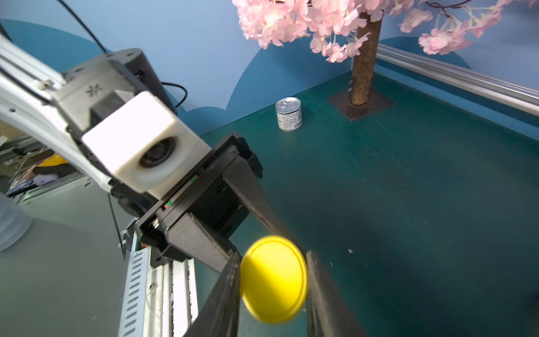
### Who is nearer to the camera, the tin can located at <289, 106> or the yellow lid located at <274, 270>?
I'd say the yellow lid.

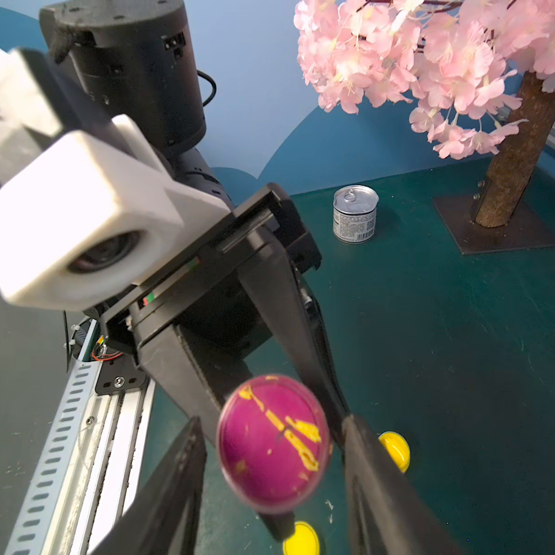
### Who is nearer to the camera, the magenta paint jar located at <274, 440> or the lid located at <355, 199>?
I'd say the magenta paint jar.

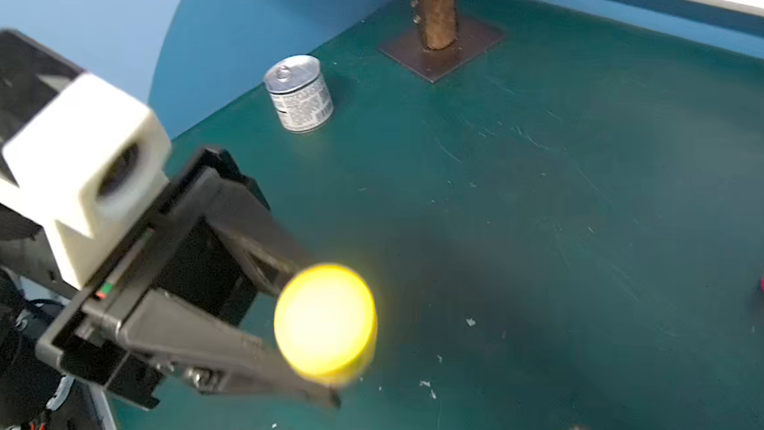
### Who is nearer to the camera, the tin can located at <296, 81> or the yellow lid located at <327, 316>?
I'd say the yellow lid.

